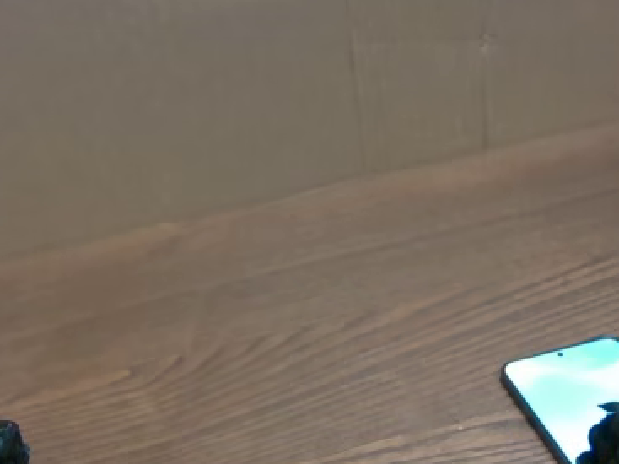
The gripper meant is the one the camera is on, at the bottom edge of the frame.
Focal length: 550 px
How far is the phone near 584,375 in front of your fingers, counting only the gripper's forward direction? Round it.
Answer:
7 inches
Identify whether the phone near 584,375 is left or right of the gripper in the image.
Answer:
right
